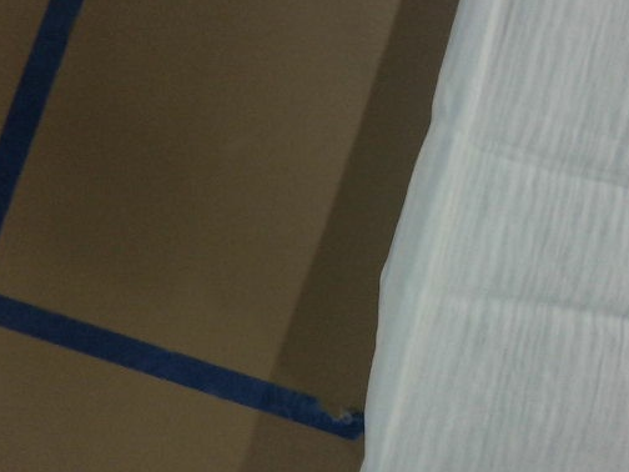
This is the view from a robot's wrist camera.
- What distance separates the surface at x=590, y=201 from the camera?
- about 0.196 m
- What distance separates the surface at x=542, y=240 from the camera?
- about 0.196 m
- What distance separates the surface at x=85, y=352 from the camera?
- about 0.192 m
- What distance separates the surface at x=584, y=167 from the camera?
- about 0.195 m
